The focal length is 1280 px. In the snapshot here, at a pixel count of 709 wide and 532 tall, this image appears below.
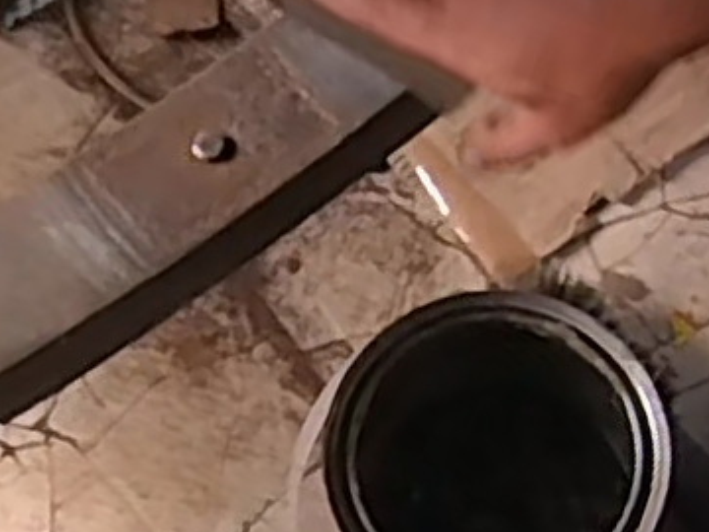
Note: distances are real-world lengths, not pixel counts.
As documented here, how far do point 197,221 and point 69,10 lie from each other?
40.1cm

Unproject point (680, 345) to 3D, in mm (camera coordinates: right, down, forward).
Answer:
(188, 46, 724)

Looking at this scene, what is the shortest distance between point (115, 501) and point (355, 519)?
0.218 m

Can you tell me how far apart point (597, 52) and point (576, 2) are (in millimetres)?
19

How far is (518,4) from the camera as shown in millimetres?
471

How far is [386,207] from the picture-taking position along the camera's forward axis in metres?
0.779

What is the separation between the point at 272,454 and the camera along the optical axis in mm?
727

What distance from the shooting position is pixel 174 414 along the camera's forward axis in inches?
29.14

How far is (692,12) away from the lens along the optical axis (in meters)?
0.427

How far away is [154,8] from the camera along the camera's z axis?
839 mm

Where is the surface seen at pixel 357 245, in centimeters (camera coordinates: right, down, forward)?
(0.2, -1.2, 77.2)

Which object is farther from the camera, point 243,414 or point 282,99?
point 243,414

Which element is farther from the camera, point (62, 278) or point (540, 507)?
point (540, 507)

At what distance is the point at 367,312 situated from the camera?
75.4 cm

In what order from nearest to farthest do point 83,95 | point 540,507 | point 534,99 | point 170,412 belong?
point 534,99 → point 540,507 → point 170,412 → point 83,95

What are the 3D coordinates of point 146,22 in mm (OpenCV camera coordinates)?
(-133, -156, 836)

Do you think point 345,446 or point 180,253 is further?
point 345,446

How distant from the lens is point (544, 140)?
500 mm

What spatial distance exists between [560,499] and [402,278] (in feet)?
0.551

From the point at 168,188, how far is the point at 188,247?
26mm

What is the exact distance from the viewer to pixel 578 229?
0.757 m

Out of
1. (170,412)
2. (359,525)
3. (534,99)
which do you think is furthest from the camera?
(170,412)

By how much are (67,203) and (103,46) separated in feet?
1.179
